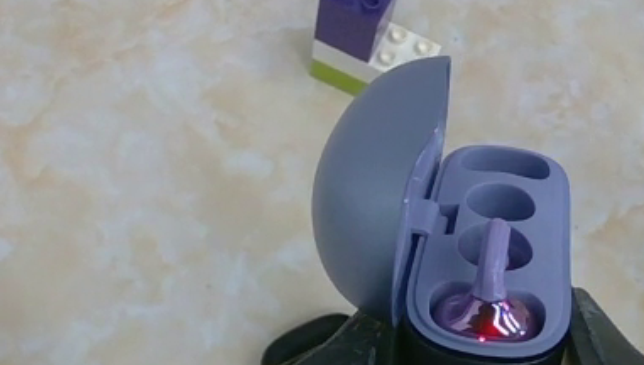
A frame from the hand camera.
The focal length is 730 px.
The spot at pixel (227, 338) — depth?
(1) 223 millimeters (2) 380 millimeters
2
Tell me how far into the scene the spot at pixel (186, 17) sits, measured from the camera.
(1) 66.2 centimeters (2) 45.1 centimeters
2
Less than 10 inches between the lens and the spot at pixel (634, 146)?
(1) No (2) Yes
1
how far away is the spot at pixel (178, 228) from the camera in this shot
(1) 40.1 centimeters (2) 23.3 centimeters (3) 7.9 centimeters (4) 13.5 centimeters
1
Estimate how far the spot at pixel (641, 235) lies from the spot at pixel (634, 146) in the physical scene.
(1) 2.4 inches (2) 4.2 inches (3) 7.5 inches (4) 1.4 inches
1
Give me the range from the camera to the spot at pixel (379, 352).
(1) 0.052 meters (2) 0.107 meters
2
